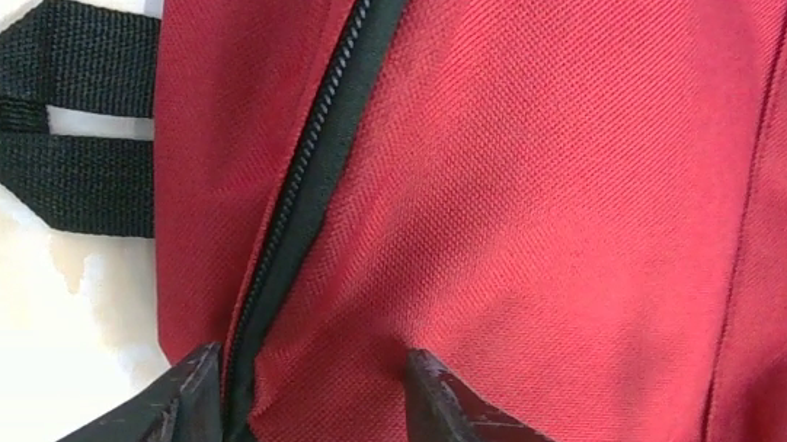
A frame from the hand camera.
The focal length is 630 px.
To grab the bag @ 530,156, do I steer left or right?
right
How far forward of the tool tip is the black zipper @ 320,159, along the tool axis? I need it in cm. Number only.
1.6
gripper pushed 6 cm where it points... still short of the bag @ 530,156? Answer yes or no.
No
